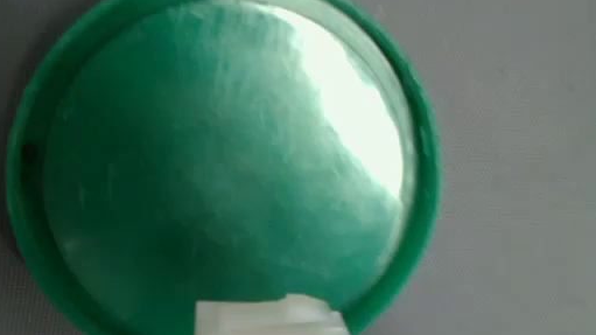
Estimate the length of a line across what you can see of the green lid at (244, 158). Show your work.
Actual span ≈ 8.6 cm
Opposite edges: (10, 216), (429, 113)
Apparent span = √((429 - 10)² + (216 - 113)²) = 431 px
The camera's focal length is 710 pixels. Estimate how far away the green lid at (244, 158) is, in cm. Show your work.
Depth = focal length × actual span / apparent span = 710 × 8.6 / 431 = 14.2 cm
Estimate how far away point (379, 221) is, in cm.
15.2
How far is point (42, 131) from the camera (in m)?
0.14
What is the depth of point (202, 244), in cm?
15.1
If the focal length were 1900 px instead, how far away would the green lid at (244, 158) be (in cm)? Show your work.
Depth = focal length × actual span / apparent span = 1900 × 8.6 / 431 = 37.9 cm
